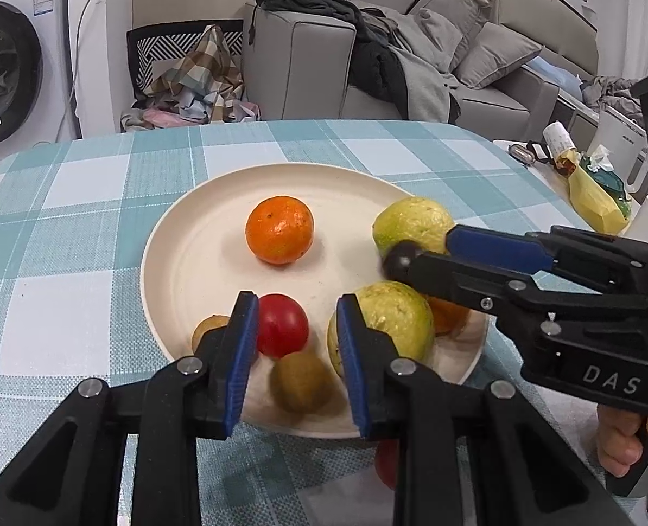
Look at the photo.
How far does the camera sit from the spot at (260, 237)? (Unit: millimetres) 183 millimetres
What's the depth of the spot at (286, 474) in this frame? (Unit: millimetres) 124 millimetres
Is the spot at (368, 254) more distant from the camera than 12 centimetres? Yes
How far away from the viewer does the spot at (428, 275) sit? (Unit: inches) 5.5 inches
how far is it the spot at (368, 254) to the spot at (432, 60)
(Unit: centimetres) 112.7 centimetres
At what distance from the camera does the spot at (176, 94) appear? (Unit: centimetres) 115.4 centimetres
